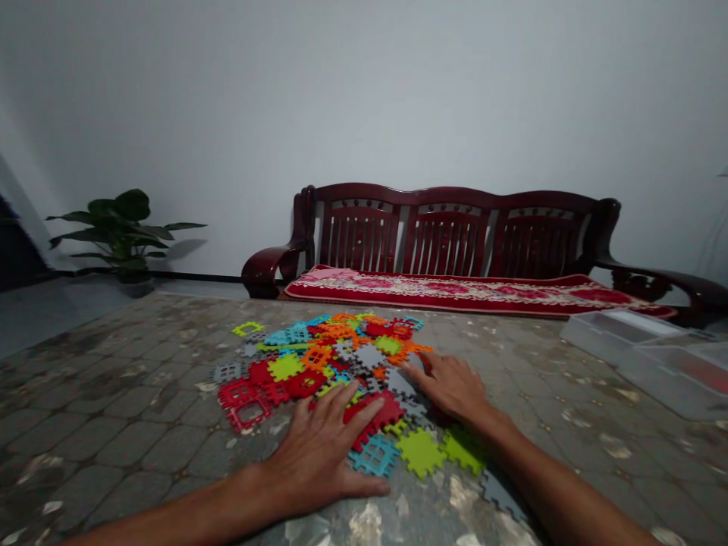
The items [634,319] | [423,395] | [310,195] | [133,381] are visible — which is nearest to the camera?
[423,395]

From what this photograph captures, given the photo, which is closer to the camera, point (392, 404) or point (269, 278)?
point (392, 404)

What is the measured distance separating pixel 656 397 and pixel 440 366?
1.294 feet

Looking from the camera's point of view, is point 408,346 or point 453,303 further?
point 453,303

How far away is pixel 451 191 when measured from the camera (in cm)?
132.3

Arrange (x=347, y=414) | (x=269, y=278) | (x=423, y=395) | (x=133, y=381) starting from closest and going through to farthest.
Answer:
(x=347, y=414), (x=423, y=395), (x=133, y=381), (x=269, y=278)

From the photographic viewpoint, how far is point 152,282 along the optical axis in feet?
5.630

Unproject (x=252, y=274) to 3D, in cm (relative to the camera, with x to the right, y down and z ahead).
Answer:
(-43.4, 0.7, 92.9)

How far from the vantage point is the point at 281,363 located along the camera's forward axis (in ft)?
1.390

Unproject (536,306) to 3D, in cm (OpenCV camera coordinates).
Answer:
(70.6, 18.3, 97.9)

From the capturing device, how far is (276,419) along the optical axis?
0.343 m

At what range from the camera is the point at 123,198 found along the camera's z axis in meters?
1.379

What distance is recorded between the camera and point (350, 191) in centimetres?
134.6

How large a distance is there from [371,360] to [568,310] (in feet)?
3.186

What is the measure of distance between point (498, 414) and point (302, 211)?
4.382ft

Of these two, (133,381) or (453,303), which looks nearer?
(133,381)

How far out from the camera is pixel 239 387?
1.290 ft

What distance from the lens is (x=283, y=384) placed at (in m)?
0.391

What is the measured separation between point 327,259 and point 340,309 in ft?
2.616

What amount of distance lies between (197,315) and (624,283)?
6.014 feet

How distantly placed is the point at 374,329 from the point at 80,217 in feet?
6.648

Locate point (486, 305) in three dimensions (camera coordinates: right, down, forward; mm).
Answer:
(492, 174, 962)

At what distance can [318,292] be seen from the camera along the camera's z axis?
3.270 feet
